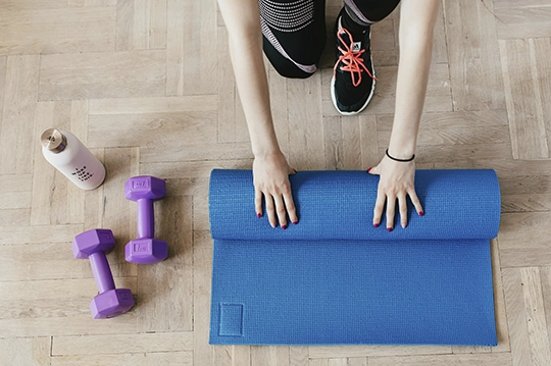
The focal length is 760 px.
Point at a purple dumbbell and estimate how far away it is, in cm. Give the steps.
Location: (102, 273)
Edges: (89, 230), (114, 316)
Size in pixels = sqrt((114 - 89)**2 + (316 - 230)**2) = 90 px
Real size ~ 18.7 cm
Distance from the camera = focal length * real size / size in pixels = 760 * 18.7 / 90 = 157.9 cm
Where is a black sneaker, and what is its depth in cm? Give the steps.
Location: (352, 71)
Edges: (340, 14), (352, 114)
Size in pixels = sqrt((352 - 340)**2 + (114 - 14)**2) = 101 px
Real size ~ 22.4 cm
Distance from the camera = focal length * real size / size in pixels = 760 * 22.4 / 101 = 168.6 cm
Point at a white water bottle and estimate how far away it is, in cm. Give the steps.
Location: (72, 158)
Edges: (44, 133), (100, 185)
Size in pixels = sqrt((100 - 44)**2 + (185 - 133)**2) = 76 px
Real size ~ 15.9 cm
Distance from the camera = focal length * real size / size in pixels = 760 * 15.9 / 76 = 159.0 cm
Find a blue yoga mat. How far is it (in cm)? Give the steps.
Location: (354, 264)
Edges: (213, 268), (489, 258)
Size in pixels = sqrt((489 - 213)**2 + (268 - 258)**2) = 276 px
Real size ~ 57.5 cm
Distance from the camera = focal length * real size / size in pixels = 760 * 57.5 / 276 = 158.3 cm
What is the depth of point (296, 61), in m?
1.671
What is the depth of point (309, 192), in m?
1.515
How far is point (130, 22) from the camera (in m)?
1.813
